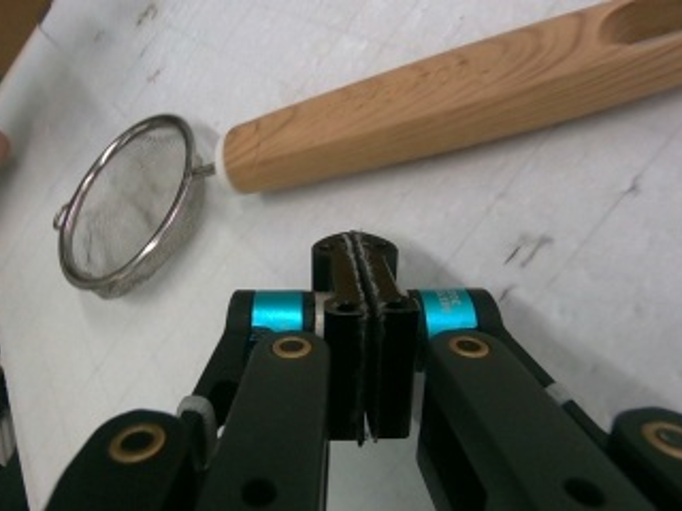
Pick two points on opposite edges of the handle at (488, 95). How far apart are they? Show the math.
Real size ≈ 2.1 cm
Edges: (473, 43), (500, 137)
Apparent size = √((500 - 473)² + (137 - 43)²) = 98 px
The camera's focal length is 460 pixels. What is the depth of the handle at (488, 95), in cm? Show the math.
Distance = focal length · real size / apparent size = 460 · 2.1 / 98 = 9.9 cm
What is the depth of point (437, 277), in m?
0.10
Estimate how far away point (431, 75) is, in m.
0.10
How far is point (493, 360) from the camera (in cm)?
6.1
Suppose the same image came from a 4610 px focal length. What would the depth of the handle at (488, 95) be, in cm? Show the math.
Distance = focal length · real size / apparent size = 4610 · 2.1 / 98 = 98.8 cm
